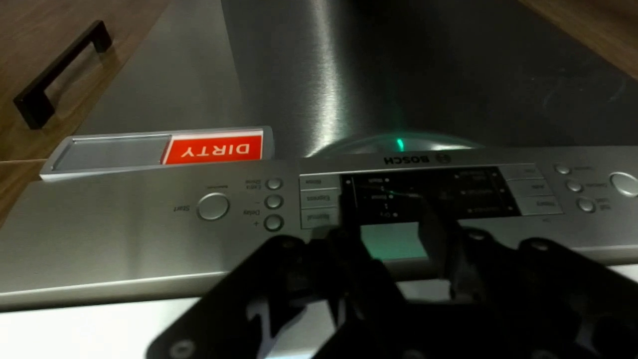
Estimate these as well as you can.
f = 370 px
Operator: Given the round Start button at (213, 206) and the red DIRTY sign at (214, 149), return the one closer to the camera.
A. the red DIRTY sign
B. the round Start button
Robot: B.
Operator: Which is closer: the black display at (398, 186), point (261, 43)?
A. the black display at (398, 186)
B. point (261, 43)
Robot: A.
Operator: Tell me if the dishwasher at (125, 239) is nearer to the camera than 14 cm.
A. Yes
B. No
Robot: B.
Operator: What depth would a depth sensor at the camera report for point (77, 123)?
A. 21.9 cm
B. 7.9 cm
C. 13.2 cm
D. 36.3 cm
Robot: D.
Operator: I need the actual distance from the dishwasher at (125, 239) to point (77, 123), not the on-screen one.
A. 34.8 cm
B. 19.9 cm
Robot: B.
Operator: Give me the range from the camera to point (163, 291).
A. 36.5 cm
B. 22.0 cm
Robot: B.
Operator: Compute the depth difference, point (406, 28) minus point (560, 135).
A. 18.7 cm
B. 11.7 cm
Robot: A.
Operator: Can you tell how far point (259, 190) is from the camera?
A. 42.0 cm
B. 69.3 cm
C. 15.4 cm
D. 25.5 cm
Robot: D.
